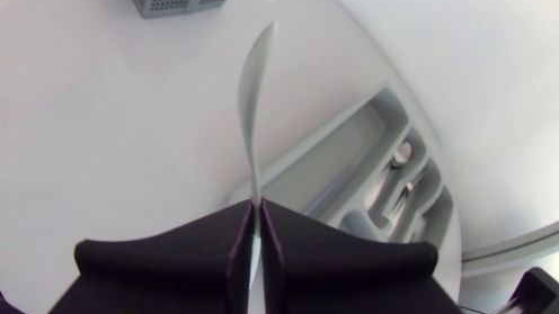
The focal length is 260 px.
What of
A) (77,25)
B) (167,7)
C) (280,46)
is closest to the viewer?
(77,25)

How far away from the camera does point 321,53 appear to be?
0.441m

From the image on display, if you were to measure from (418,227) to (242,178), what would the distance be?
333 millimetres

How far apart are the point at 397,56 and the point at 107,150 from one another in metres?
0.675

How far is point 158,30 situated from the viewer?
0.275m

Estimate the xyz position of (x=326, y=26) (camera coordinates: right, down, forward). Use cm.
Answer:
(10.6, -28.0, 49.8)

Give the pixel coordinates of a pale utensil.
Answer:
[253,95]

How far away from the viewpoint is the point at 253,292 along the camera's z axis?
0.231 metres

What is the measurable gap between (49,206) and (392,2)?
2.485ft

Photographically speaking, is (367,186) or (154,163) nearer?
(154,163)

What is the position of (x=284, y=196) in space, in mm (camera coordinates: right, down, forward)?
(6, 45, 290)

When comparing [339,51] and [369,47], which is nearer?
[339,51]

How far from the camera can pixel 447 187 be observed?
418 millimetres

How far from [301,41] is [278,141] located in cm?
22.1

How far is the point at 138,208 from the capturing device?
20.3cm

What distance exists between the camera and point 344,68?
0.464 metres

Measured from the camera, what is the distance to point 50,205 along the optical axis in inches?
6.12

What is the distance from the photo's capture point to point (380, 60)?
1.903 feet
